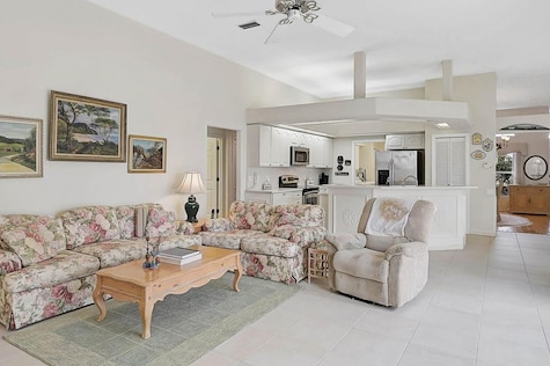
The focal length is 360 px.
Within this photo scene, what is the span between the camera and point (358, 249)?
13.0 ft

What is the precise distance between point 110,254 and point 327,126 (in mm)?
6280

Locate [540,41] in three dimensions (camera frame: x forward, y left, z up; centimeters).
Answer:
(515, -395, 212)

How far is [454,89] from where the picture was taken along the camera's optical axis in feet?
23.8

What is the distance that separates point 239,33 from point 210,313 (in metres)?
3.86

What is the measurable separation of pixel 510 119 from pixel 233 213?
685cm

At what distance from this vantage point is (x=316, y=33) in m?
5.10

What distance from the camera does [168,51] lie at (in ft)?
17.2

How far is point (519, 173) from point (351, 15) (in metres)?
11.3

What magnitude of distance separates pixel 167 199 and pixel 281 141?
9.51ft

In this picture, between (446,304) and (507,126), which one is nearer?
(446,304)

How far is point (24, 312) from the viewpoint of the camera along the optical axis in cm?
301

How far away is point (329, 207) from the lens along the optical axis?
6.29 metres

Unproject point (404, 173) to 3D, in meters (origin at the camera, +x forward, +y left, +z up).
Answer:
(7.87, -2.89, 0.23)

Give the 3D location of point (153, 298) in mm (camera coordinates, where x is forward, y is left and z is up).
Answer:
(2864, 956, -904)

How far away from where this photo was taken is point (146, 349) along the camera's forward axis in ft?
8.78

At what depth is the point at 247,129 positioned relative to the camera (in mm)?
6927

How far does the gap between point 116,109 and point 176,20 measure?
144 centimetres

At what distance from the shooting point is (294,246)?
4211 mm

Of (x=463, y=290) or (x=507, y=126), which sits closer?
(x=463, y=290)

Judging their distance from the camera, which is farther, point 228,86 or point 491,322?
point 228,86

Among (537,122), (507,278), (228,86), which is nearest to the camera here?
(507,278)

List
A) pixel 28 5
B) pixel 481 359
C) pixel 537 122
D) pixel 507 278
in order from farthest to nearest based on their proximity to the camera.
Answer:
pixel 537 122
pixel 507 278
pixel 28 5
pixel 481 359
